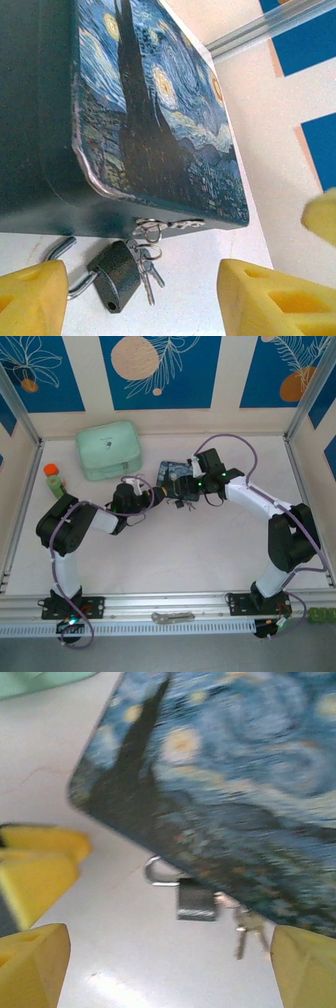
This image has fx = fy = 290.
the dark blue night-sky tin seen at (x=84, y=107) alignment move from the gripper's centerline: left 1 inch / up 2 inches
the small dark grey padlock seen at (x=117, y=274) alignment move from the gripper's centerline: left 1 inch / down 2 inches
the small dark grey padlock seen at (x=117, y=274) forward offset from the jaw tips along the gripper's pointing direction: 2 inches
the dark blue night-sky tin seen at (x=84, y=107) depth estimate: 3 inches
